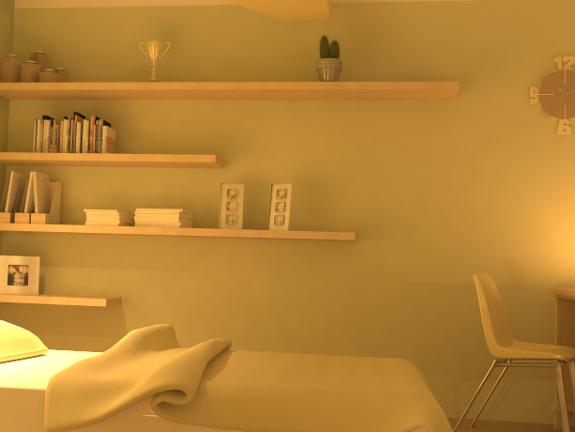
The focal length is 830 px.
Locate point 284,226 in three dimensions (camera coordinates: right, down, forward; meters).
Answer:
(-0.02, 0.06, 4.52)

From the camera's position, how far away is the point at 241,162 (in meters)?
4.78

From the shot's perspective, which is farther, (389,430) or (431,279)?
(431,279)

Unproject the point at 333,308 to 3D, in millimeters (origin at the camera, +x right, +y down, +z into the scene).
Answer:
(253, 515, 4688)

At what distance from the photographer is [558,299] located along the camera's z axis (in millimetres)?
4439

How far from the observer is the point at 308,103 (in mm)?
4768

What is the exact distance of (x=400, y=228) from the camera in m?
4.69

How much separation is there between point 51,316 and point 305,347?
1499 mm

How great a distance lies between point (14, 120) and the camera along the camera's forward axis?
4902 mm

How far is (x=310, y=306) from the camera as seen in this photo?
4.70 meters

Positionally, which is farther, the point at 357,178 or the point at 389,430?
the point at 357,178

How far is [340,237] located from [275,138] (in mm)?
749

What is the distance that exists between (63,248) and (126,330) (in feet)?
2.01

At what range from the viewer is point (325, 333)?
4.68 metres

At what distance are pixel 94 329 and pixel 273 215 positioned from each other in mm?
1259

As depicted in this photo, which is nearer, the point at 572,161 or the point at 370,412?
the point at 370,412

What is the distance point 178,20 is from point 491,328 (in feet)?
8.13

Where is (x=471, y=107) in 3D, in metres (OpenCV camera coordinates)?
(1.01, -0.60, 4.69)

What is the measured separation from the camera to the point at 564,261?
4611mm

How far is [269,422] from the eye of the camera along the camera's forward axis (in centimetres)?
246

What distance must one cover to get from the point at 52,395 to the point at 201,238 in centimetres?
230
